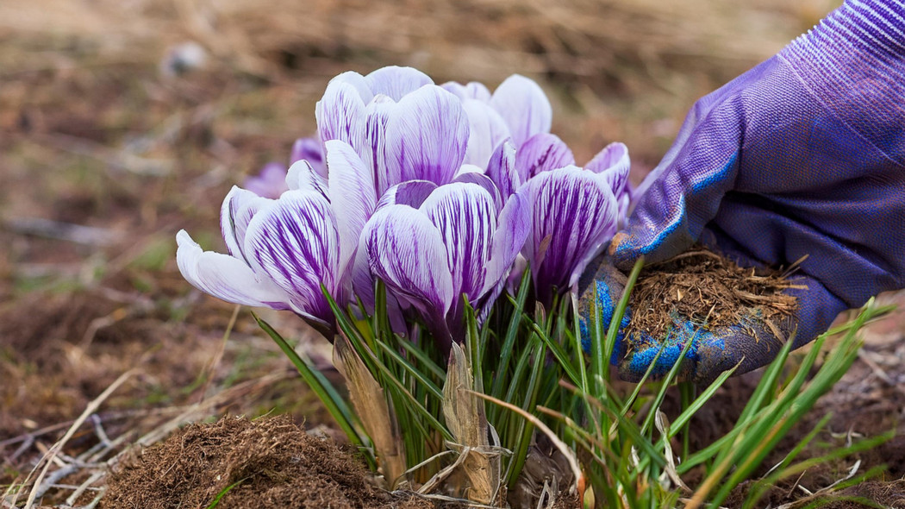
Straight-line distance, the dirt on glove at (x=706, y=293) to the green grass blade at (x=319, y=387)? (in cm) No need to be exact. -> Approximately 12 cm.
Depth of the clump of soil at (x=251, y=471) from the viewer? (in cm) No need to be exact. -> That's 30 cm.
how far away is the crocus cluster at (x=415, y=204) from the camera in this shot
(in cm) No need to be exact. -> Looks like 30 cm.
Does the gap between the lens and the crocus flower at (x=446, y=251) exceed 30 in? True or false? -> false
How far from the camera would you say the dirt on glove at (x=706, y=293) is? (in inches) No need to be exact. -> Roughly 13 in.
